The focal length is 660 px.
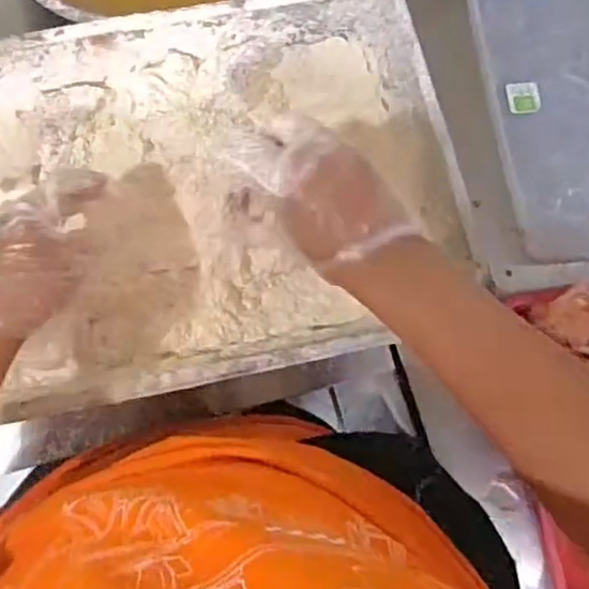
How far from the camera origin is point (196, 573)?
0.349 metres

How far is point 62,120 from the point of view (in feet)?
2.033

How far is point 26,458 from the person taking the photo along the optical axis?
67.8 cm

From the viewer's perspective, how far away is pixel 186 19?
564 mm

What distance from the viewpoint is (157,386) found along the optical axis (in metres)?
0.545

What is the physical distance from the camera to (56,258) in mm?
465

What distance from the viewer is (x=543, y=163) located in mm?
799

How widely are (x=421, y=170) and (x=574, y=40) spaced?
0.293 meters

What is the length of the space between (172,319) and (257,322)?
0.078 meters

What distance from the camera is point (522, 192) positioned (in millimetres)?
789

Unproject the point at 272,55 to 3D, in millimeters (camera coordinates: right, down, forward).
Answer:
(-25, -256, 672)

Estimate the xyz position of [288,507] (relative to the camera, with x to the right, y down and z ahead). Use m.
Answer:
(-0.009, 0.113, 0.412)

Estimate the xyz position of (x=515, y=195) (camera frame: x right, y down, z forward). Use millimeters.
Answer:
(235, -120, 779)

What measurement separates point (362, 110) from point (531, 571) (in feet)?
1.538

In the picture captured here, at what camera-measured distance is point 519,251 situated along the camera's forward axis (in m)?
0.774
